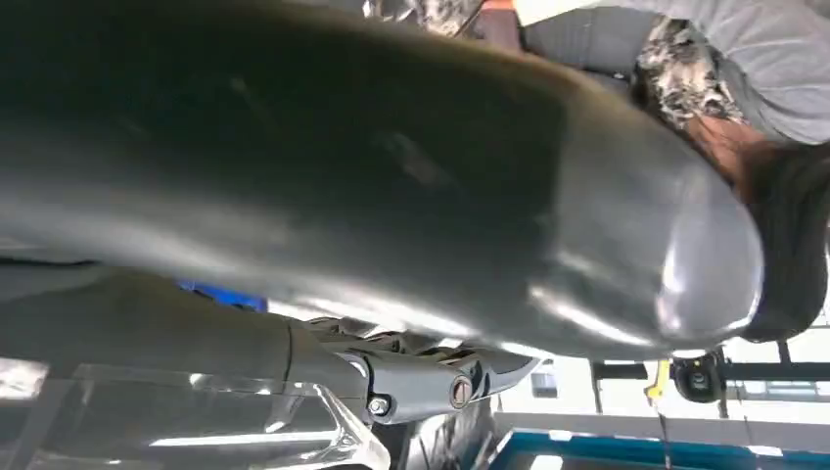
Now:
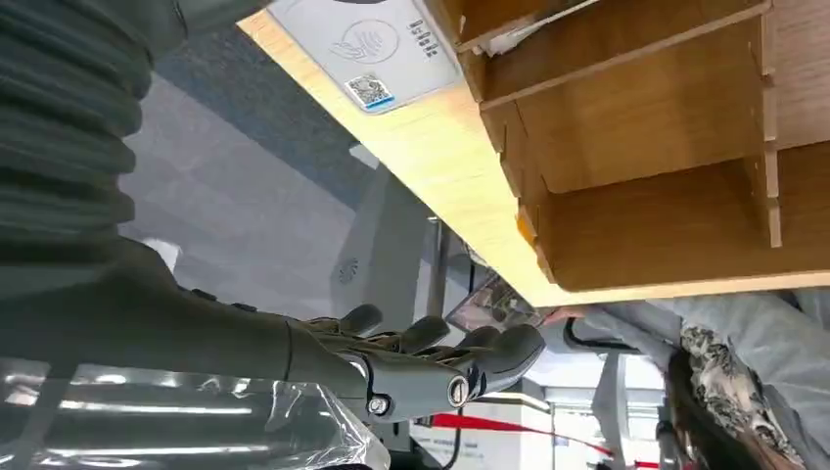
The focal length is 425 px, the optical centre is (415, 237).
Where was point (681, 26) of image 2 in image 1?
out of view
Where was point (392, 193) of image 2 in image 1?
out of view
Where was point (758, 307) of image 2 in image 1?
out of view
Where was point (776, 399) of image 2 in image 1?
[731, 66]
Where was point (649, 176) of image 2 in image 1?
out of view
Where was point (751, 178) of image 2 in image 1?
out of view
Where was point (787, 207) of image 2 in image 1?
out of view
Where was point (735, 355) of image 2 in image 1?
[700, 40]
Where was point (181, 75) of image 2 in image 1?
out of view
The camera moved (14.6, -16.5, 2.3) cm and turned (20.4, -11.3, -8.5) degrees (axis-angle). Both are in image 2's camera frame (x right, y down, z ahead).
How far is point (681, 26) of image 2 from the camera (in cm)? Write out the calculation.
Match in image 1: out of view, so can't triangulate
Depth by eye ≈ 14.0 cm
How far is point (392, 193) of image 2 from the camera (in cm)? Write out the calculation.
Match in image 1: out of view, so can't triangulate
Depth by eye ≈ 132.3 cm
